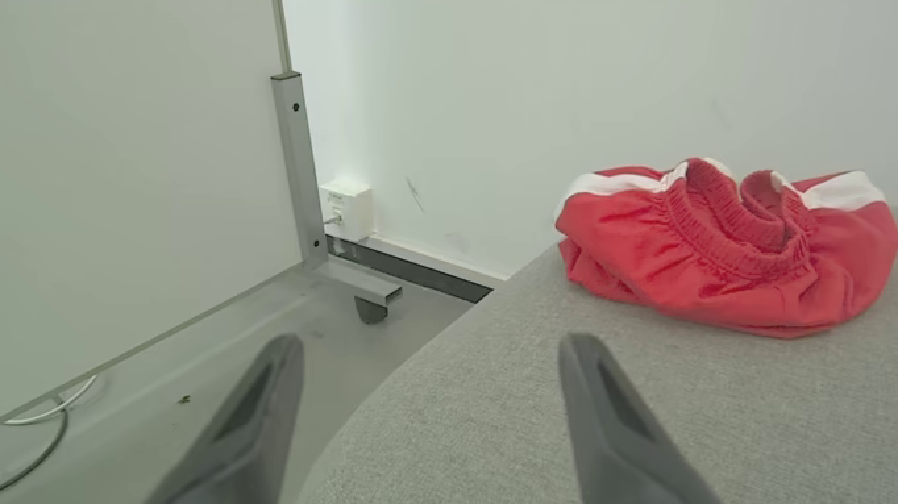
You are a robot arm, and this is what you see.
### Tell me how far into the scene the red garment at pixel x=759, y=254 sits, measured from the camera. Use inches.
The distance from the camera to the red garment at pixel x=759, y=254 is 14.2 inches.

